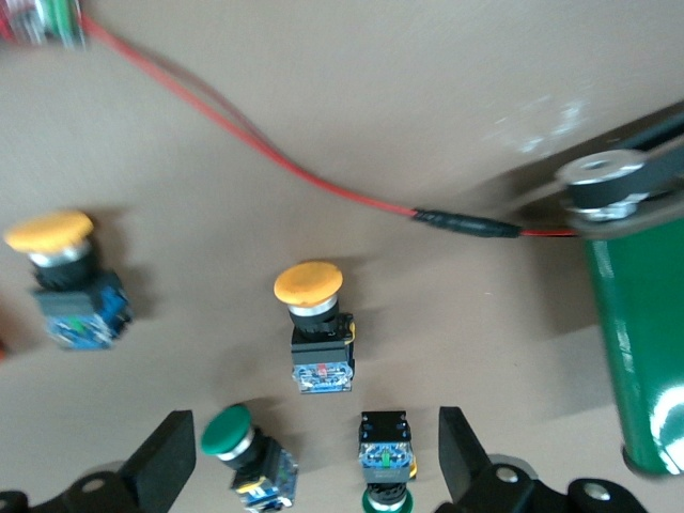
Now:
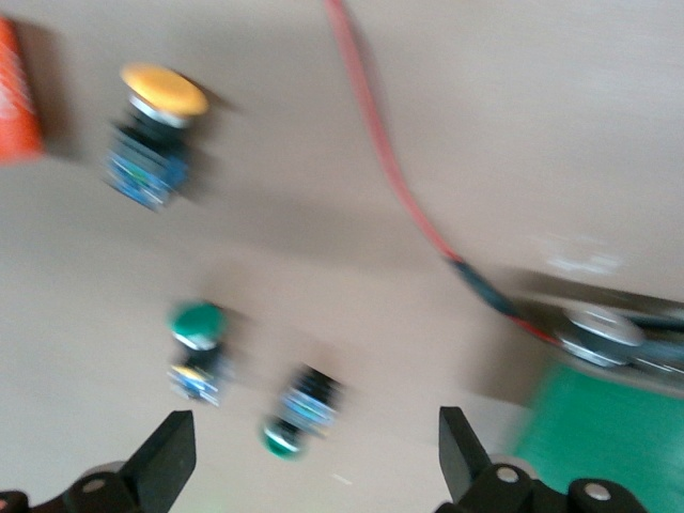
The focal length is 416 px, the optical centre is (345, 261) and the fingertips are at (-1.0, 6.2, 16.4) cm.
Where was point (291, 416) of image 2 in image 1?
[377, 474]
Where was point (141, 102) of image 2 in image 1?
[33, 254]
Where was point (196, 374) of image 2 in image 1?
[257, 484]
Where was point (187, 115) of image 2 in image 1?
[80, 241]
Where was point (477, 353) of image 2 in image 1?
[516, 293]
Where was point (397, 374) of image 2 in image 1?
[456, 367]
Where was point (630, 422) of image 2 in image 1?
out of view
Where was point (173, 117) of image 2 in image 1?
[68, 250]
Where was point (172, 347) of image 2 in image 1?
[228, 470]
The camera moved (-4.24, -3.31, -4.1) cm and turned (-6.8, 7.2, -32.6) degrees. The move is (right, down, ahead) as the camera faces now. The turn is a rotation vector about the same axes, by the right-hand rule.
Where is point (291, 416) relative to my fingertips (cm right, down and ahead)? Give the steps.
Same point in image 1: (377, 474)
Lens distortion: small
Corrected for the turn = (377, 474) rotated by (6.8, -7.2, 32.6) degrees = (225, 390)
Parallax in x = 225 - 291 = -66 px
Pixels from centre = 225 - 345 = -120 px
Depth = (focal length * move right - pixels from centre * move ahead) / parallax = (416 * (-4.24) - (-120) * (-4.1)) / (-66) = (-1763.84 - 492) / (-66) = -2255.84 / (-66) = 34.2 cm
Right of the camera = (x - centre x) * depth / focal length = (291 - 345) * 34.2 / 416 = -4.4 cm
Down from the camera = (y - centre y) * depth / focal length = (416 - 261) * 34.2 / 416 = 12.7 cm
From the fingertips = (right, down, depth) - fingertips = (-4.4, 12.7, 34.2) - (-1.0, 6.2, 16.4) = (-3.4, 6.5, 17.8) cm
Would the fingertips close on that exact spot? no
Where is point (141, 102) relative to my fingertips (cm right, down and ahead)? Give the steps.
Same point in image 1: (33, 254)
Lens distortion: small
Corrected for the turn = (33, 254) rotated by (6.8, -7.2, 32.6) degrees = (9, -5)
Parallax in x = 9 - 141 = -132 px
Pixels from centre = 9 - 345 = -336 px
Depth = (focal length * move right - pixels from centre * move ahead) / parallax = (416 * (-4.24) - (-336) * (-4.1)) / (-132) = (-1763.84 - 1377.6) / (-132) = -3141.44 / (-132) = 23.8 cm
Right of the camera ~ -11.8 cm
Down from the camera ~ -9.2 cm
From the fingertips = (right, down, depth) - fingertips = (-11.8, -9.2, 23.8) - (-1.0, 6.2, 16.4) = (-10.8, -15.4, 7.4) cm
Would the fingertips close on that exact spot? no
